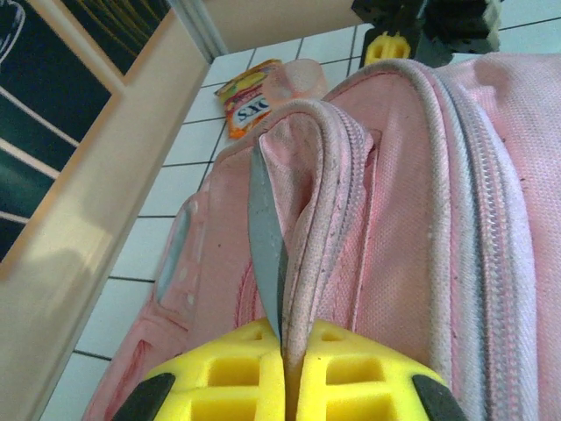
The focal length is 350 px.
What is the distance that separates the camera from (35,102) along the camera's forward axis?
0.440 metres

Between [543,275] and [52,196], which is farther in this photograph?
[52,196]

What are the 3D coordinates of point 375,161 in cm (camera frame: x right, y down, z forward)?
(3.2, -1.7, 11.3)

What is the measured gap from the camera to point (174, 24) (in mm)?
677

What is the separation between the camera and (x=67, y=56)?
18.84 inches

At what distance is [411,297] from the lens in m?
0.089

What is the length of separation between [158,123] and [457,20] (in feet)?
1.703

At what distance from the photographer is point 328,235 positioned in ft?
0.288

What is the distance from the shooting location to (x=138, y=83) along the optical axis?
1.945ft

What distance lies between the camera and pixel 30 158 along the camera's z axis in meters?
0.432

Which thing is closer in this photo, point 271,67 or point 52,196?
point 52,196

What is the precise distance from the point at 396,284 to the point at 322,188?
3.3 cm

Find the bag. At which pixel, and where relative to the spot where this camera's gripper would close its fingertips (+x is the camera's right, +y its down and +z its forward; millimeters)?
[394, 228], offset (32, -30, 7)

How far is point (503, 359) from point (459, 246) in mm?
27

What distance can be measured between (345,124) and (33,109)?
0.482m

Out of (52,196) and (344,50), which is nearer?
(52,196)

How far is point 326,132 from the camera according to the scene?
0.102 m

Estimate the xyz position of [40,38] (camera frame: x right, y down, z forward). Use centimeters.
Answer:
(-31.0, -22.7, 44.7)
